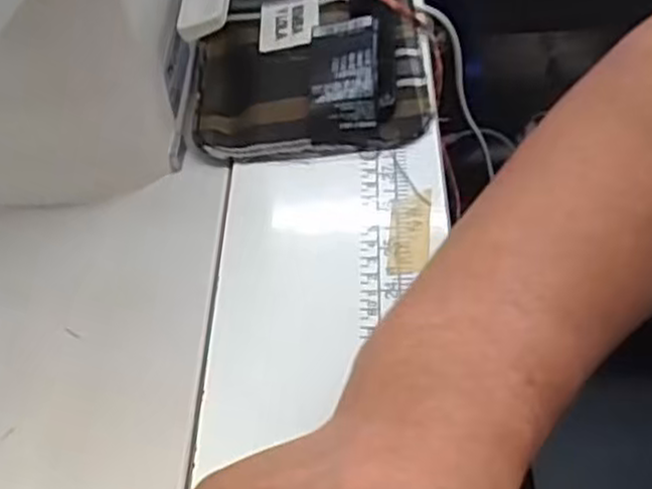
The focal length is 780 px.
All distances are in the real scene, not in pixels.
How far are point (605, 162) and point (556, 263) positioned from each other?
52 mm

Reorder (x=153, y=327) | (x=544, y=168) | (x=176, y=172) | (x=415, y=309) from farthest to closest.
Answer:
(x=176, y=172) → (x=153, y=327) → (x=544, y=168) → (x=415, y=309)

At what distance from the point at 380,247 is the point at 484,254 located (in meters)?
0.092

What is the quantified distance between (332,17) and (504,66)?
90.2cm

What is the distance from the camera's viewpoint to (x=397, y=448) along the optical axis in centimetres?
21.9

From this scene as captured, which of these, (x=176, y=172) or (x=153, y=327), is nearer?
(x=153, y=327)

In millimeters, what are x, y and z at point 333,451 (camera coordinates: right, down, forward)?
(2, 58, 217)

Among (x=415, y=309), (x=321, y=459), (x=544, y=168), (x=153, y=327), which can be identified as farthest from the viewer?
(x=153, y=327)

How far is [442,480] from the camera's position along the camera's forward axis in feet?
0.696

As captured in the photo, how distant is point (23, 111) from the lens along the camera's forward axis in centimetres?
35.5

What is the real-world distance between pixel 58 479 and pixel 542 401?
18.2 centimetres

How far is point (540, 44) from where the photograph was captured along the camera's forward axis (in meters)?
1.272

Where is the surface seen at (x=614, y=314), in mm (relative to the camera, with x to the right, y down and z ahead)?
(99, 24, 271)

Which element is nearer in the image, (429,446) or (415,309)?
(429,446)

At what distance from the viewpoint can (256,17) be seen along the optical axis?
47.7 cm

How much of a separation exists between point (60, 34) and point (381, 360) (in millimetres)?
197

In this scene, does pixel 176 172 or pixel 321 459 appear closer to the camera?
pixel 321 459

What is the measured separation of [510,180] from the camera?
30.6 cm

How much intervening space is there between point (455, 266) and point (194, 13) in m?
0.193

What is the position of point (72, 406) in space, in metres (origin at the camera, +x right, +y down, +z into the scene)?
(-0.103, 0.066, 0.312)

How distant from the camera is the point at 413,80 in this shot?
17.42 inches

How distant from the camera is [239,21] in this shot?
480 mm

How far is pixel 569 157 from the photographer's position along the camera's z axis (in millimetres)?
299
